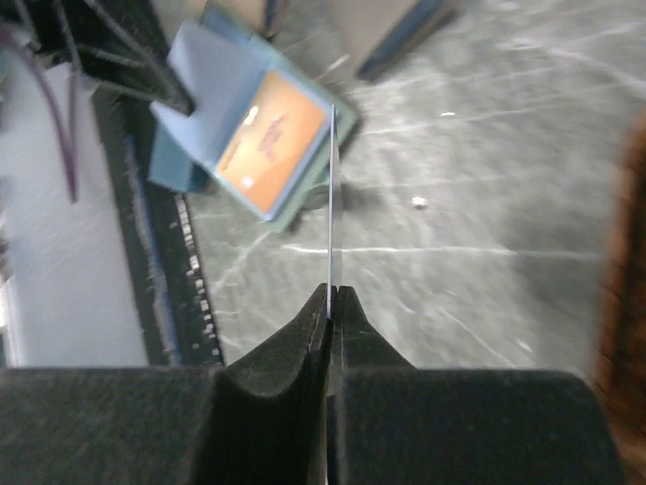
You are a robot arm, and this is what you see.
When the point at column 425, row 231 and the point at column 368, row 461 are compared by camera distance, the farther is the point at column 425, row 231.
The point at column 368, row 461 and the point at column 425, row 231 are 24.0 cm apart.
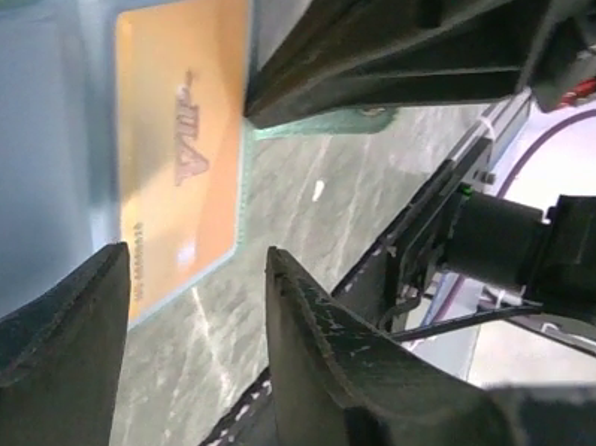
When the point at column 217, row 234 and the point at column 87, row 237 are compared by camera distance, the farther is the point at column 217, row 234.
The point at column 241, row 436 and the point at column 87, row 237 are 17.0 cm apart.
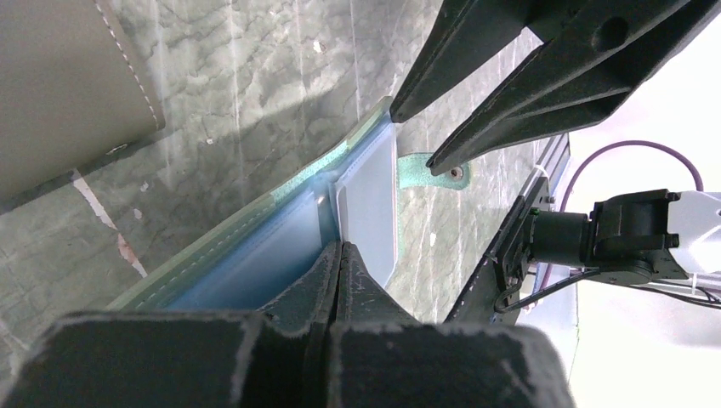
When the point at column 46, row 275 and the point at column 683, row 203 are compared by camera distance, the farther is the point at column 683, row 203.
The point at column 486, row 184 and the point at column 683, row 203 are 17.6 cm apart.
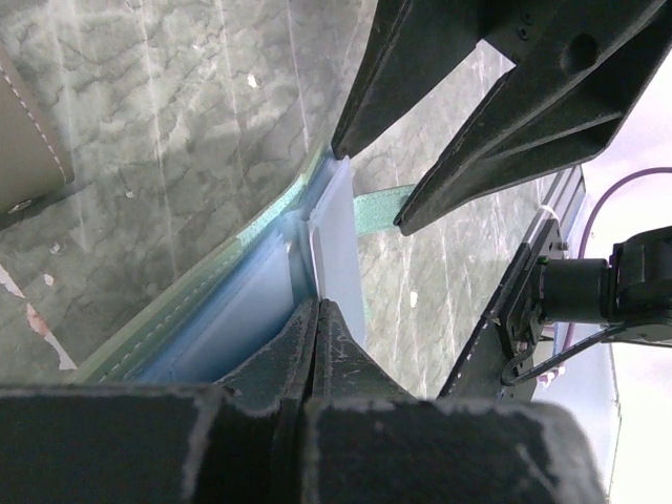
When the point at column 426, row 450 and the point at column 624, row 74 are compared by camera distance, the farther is the point at column 624, row 74.
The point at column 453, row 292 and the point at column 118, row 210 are 24.2 cm apart.
